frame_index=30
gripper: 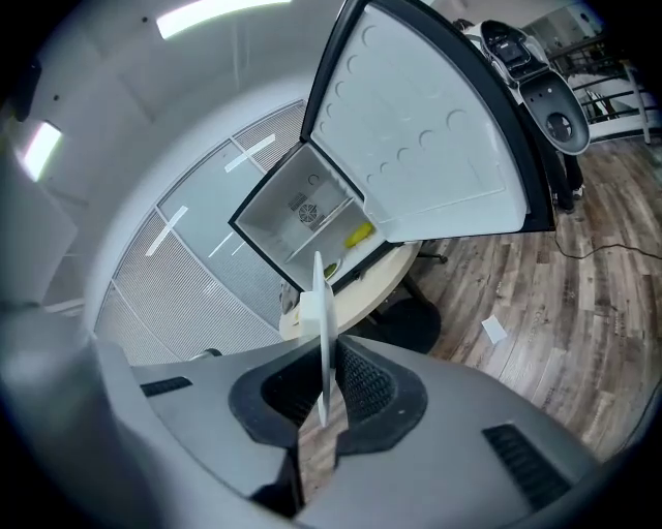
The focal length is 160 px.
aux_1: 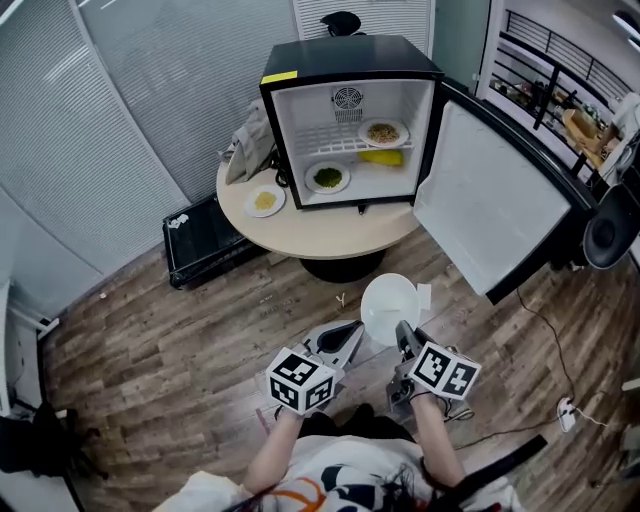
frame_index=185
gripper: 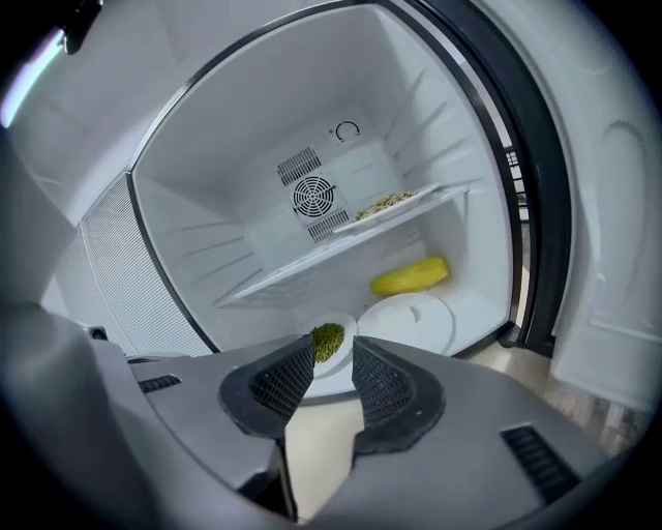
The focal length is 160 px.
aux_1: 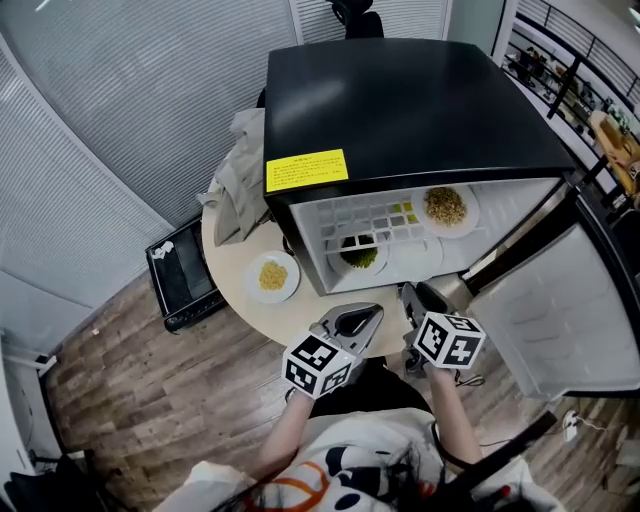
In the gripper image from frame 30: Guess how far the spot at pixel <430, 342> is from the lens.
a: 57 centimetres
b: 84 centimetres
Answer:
b
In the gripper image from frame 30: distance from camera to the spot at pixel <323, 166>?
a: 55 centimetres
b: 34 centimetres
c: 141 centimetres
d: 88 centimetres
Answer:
a
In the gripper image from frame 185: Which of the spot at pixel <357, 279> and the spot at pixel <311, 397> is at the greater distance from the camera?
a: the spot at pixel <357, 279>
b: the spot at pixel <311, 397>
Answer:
a
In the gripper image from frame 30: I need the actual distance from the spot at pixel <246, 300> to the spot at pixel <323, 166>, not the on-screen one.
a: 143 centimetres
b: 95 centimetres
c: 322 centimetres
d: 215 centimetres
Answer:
a
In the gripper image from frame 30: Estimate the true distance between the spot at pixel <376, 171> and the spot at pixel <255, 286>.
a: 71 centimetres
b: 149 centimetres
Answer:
b
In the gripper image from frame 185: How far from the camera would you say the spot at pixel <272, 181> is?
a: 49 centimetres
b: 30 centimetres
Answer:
b
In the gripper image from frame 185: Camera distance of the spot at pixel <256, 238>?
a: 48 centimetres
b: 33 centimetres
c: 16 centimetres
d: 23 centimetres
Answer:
b
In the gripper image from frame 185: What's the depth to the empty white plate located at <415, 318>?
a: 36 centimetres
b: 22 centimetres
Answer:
b
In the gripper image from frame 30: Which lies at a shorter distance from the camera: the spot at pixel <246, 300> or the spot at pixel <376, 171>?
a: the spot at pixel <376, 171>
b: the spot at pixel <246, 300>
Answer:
a
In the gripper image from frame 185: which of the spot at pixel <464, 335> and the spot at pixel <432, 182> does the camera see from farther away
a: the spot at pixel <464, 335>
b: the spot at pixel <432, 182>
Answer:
b
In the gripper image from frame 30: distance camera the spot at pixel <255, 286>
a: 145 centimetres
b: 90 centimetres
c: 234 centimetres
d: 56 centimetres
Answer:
a
